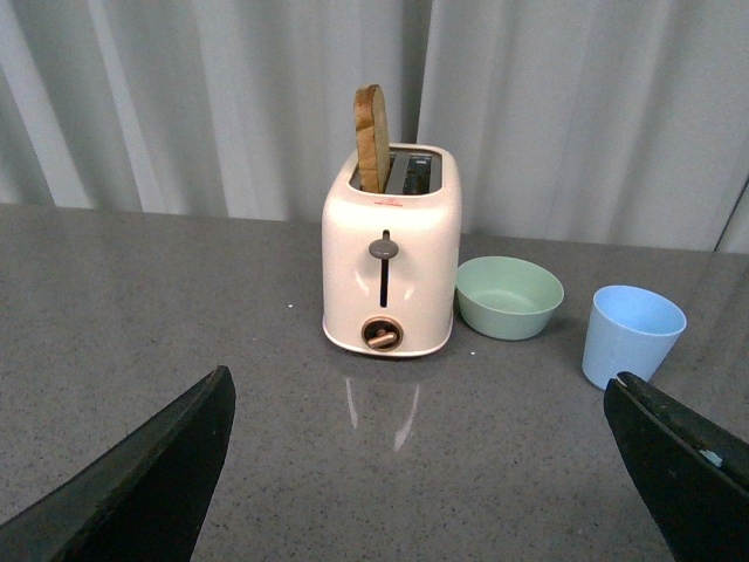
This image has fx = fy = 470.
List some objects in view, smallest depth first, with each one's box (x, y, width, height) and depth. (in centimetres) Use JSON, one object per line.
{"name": "cream toaster", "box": [322, 144, 140, 213], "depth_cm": 39.2}
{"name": "bread slice", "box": [353, 84, 37, 109], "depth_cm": 40.7}
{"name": "light blue cup", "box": [582, 286, 105, 103], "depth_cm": 41.4}
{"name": "green bowl", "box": [456, 256, 108, 85], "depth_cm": 56.7}
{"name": "grey curtain", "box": [0, 0, 749, 253], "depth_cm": 61.6}

